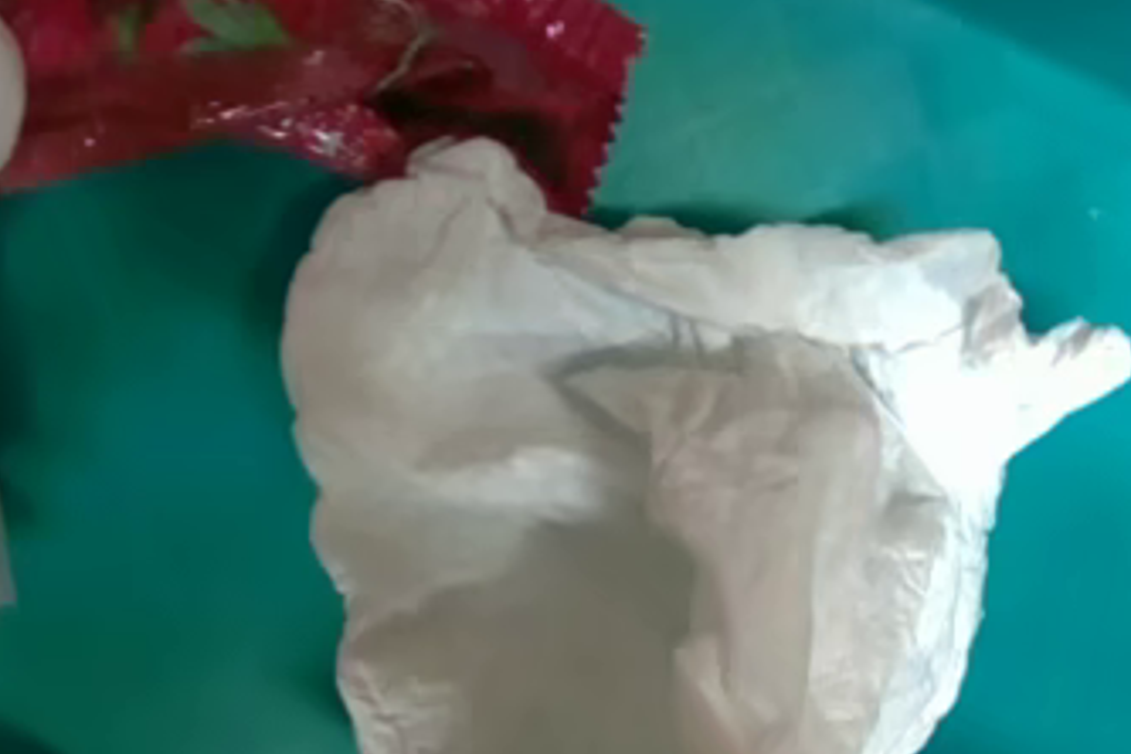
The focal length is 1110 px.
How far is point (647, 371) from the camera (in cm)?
11.4
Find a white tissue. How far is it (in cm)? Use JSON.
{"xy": [660, 433], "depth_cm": 11.0}
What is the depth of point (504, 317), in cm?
11.1
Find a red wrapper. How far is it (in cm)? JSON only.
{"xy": [334, 25], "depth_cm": 9.2}
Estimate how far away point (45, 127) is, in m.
0.097
